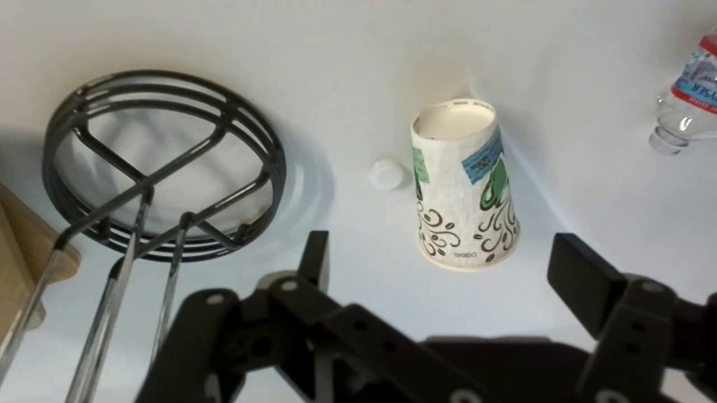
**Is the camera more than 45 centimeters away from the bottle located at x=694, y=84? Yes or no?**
no

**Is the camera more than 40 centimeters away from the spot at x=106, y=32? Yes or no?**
no

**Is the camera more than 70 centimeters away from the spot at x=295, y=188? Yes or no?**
no

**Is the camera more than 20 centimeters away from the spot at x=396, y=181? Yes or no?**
yes

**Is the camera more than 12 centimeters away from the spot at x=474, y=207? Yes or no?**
yes

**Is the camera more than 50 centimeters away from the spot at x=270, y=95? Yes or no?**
no

